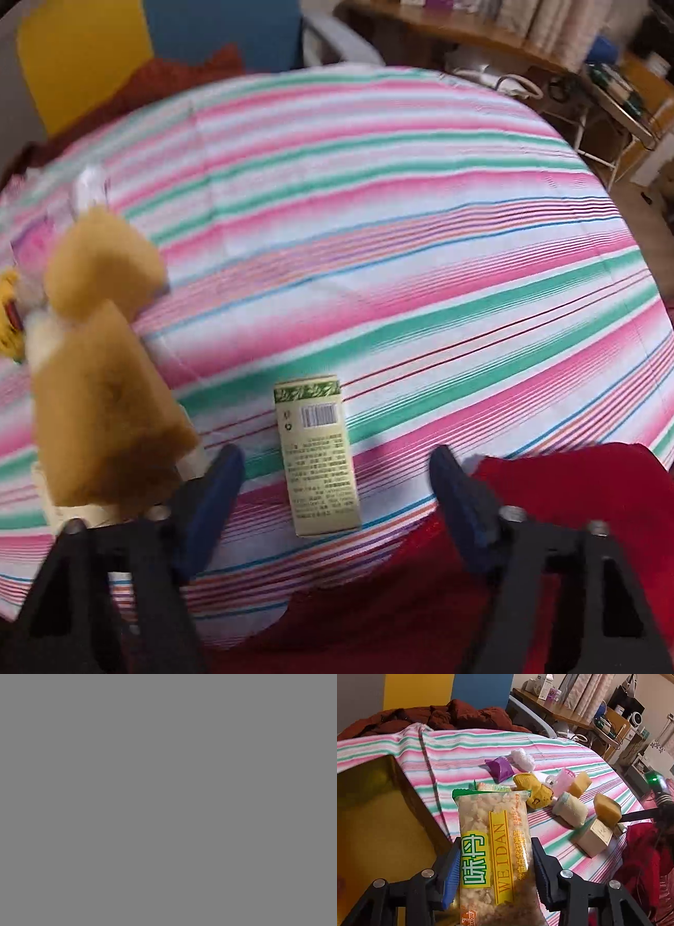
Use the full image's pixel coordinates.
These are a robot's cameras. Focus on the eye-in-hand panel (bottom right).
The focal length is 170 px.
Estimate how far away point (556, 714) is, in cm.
91.0
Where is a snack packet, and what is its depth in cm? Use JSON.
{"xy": [496, 860], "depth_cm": 9.6}
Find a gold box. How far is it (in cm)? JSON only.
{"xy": [354, 829], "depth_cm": 19.0}
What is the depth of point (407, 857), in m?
0.198
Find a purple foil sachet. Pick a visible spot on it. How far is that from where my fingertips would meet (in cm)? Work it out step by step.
Where the fingertips would meet: at (496, 839), depth ≈ 13.1 cm
Purple foil sachet: at (500, 770), depth ≈ 35.5 cm
Ahead = object depth − fingertip depth = 35.5 − 13.1 = 22.4 cm
Right of the fingertips ≈ 0.9 cm
Down from the fingertips ≈ -8.8 cm
Total distance = √(ahead² + right² + down²) = √(22.4² + 0.9² + (-8.8)²) = 24.1 cm
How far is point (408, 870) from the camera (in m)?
0.186
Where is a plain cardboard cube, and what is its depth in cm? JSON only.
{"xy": [597, 838], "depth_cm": 26.9}
